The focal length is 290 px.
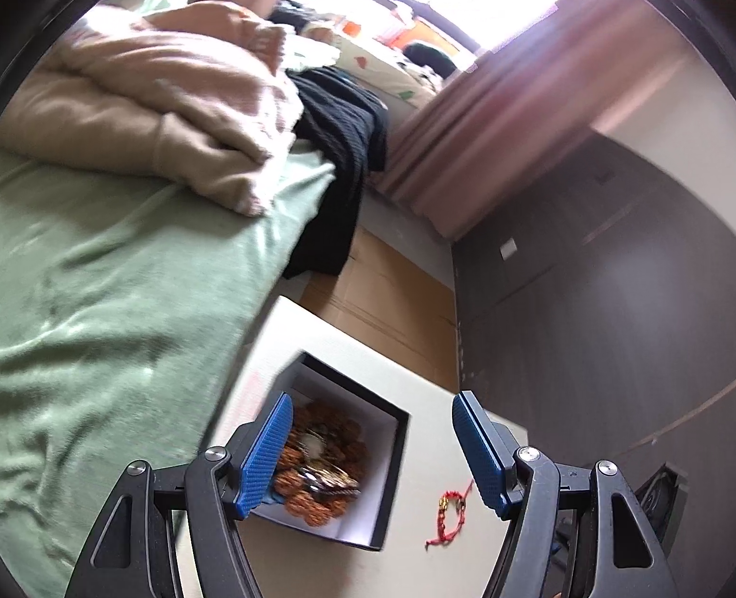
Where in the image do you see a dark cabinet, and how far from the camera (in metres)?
[606,297], 0.693 metres

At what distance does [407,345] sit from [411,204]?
34.04 inches

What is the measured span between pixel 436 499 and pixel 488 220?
1542 millimetres

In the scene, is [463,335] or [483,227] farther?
[483,227]

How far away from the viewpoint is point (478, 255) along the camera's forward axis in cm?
144.4

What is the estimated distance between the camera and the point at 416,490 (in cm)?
24.5

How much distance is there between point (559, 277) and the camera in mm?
911

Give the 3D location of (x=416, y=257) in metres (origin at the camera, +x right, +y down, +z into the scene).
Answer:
(0.238, -0.207, 1.424)

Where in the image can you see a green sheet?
(107,297)

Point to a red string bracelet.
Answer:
[447,516]

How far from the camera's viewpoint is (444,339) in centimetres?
118.7

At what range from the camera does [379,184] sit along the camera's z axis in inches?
57.73

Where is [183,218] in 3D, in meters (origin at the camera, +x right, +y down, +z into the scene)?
(-0.191, -0.087, 0.254)

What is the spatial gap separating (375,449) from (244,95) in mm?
424

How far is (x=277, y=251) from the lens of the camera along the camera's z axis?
32.8 centimetres

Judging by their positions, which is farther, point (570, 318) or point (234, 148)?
point (570, 318)

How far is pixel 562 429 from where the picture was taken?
61.7 centimetres

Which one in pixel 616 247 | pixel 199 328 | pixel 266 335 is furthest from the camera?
pixel 616 247

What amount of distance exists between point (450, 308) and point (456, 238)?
54.6cm

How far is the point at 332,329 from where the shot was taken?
0.985ft

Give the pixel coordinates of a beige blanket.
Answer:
(154, 107)

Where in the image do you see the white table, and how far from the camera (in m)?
(430,402), 0.325 m

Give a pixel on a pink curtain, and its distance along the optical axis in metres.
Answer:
(487, 116), 1.130 metres
